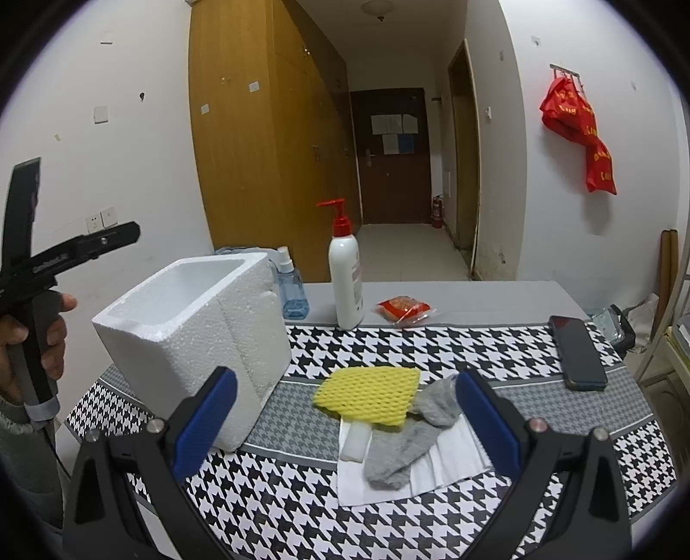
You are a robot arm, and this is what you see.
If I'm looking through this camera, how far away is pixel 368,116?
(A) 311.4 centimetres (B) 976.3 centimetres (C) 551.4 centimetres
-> A
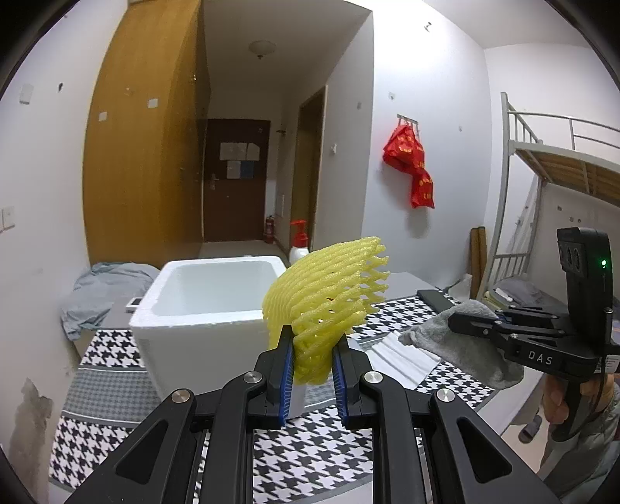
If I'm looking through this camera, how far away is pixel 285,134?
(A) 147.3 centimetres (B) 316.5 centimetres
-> B
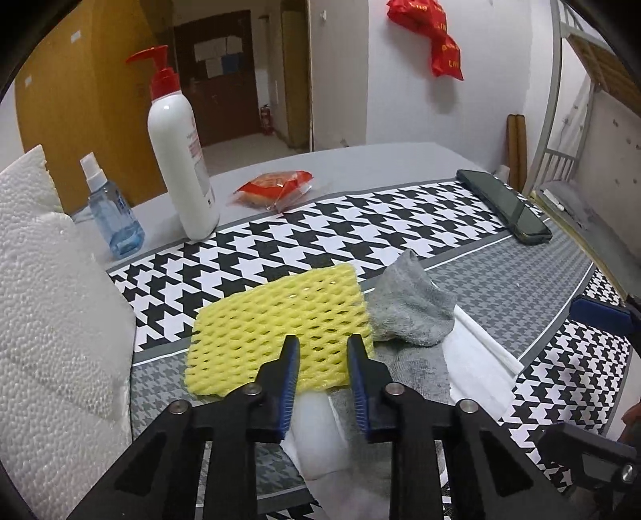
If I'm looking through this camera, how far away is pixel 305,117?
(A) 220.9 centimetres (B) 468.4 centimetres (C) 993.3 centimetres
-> A
